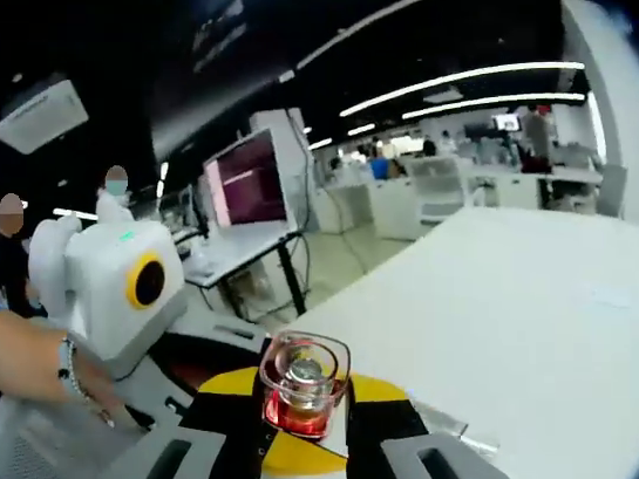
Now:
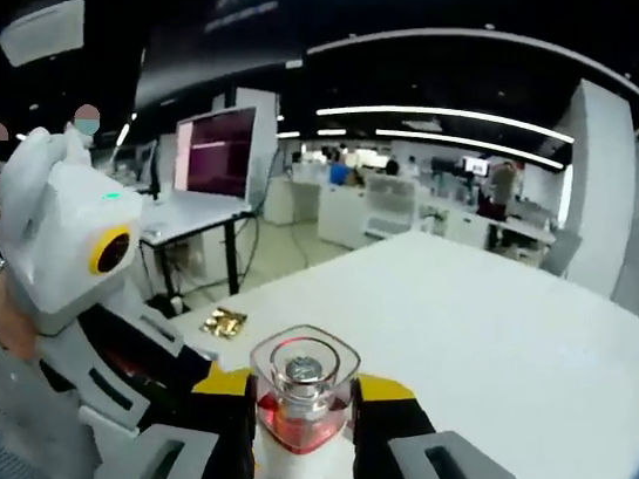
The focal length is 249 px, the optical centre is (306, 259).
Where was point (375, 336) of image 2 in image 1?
[444, 330]
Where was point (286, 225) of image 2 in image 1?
[344, 232]
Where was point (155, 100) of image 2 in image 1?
[175, 148]
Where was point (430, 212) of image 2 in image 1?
[479, 183]
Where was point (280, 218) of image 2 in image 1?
[338, 226]
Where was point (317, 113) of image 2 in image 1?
[340, 115]
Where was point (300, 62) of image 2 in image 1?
[292, 73]
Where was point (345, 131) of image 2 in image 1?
[373, 125]
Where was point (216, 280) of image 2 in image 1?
[285, 302]
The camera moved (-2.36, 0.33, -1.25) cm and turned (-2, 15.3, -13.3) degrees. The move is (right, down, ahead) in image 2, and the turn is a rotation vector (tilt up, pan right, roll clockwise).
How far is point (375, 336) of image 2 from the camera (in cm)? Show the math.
Same point in image 1: (444, 330)
Lens distortion: too large to triangulate
Estimated depth ≈ 35.8 cm
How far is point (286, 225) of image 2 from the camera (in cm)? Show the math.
Same point in image 1: (344, 232)
Lens distortion: small
Corrected for the turn = (344, 232) rotated by (2, -15.3, 13.3) degrees = (284, 225)
Shift in x = 284 - 286 = -2 px, too small to triangulate
Estimated depth ≈ 373.5 cm
